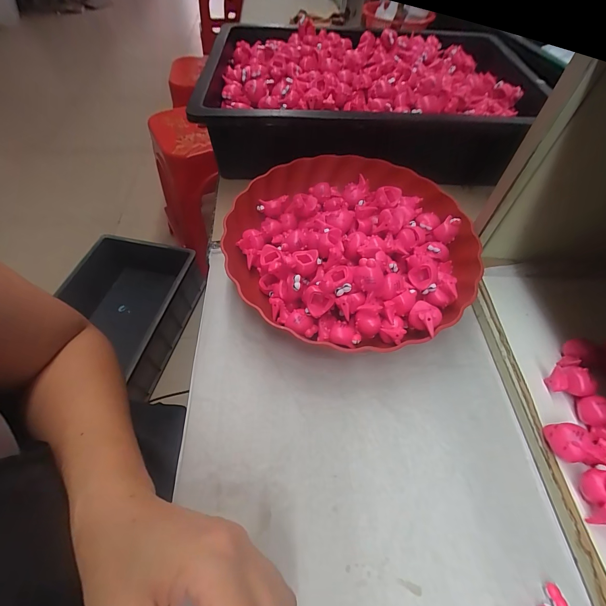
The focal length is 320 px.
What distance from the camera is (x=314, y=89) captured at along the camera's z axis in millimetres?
401

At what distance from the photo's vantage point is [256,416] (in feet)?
0.829

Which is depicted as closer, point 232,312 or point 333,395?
point 333,395

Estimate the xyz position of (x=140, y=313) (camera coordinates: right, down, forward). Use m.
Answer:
(-0.604, 0.038, 1.184)

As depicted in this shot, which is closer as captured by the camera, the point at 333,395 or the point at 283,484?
the point at 283,484

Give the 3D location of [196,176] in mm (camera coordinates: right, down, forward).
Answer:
(-328, -390, 983)

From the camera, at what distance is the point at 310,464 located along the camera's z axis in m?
0.237

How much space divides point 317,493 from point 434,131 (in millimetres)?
395

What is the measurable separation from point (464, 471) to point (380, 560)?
3.44 inches

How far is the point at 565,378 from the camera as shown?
251 mm

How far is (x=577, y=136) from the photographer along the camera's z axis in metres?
0.237

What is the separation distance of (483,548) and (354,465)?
0.096 metres

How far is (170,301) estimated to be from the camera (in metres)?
1.012

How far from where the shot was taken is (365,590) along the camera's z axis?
0.657ft

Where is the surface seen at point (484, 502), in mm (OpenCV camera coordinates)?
(130, 143, 229)

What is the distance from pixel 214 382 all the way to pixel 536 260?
0.344m

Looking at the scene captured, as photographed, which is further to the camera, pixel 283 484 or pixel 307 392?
pixel 307 392

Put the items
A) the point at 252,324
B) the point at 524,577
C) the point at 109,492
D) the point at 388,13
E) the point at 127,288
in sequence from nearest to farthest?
1. the point at 109,492
2. the point at 524,577
3. the point at 252,324
4. the point at 388,13
5. the point at 127,288

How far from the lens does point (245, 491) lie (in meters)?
0.225

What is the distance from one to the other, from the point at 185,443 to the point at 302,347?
12.2 centimetres

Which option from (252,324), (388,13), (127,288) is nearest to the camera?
(252,324)

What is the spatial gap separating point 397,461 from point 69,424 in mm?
229

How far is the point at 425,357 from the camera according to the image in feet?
0.969
